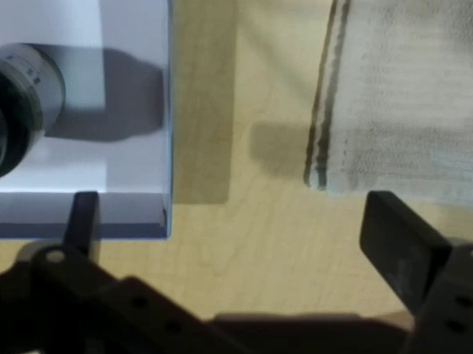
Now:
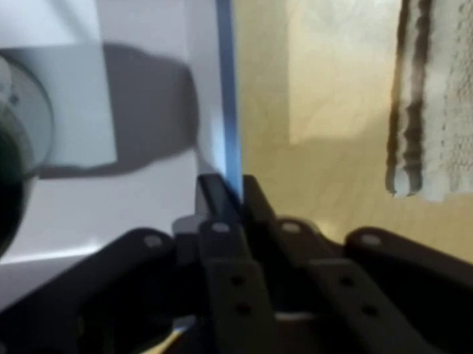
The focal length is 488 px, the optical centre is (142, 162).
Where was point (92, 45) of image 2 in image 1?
[96, 48]
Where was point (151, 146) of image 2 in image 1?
[132, 126]
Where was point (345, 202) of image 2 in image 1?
[271, 187]
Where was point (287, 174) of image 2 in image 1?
[229, 160]
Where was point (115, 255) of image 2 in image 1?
on the gripper
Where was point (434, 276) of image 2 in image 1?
on the gripper
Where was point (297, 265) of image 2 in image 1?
on the gripper
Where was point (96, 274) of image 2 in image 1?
on the gripper
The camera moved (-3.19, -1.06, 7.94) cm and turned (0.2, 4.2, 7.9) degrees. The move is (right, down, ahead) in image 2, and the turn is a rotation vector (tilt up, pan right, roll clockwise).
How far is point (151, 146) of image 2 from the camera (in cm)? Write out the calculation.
Match in image 1: (132, 126)
Lens distortion: small
Corrected for the turn = (132, 126) rotated by (-0.2, -4.2, -7.9) degrees = (91, 132)
Disparity in x = 91 − 151 = -60 px
Pixels from centre = 91 − 142 = -51 px
Depth = (focal length × move right − pixels from centre × move ahead) / disparity = (488 × (-3.19) − (-51) × 7.94) / (-60) = (-1556.72 − (-404.94)) / (-60) = -1151.78 / (-60) = 19.2 cm
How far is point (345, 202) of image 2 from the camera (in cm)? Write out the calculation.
Match in image 1: (271, 187)
Lens distortion: small
Corrected for the turn = (271, 187) rotated by (-0.2, -4.2, -7.9) degrees = (236, 173)
Disparity in x = 236 − 345 = -109 px
Pixels from centre = 236 − 142 = 94 px
Depth = (focal length × move right − pixels from centre × move ahead) / disparity = (488 × (-3.19) − 94 × 7.94) / (-109) = (-1556.72 − 746.36) / (-109) = -2303.08 / (-109) = 21.1 cm
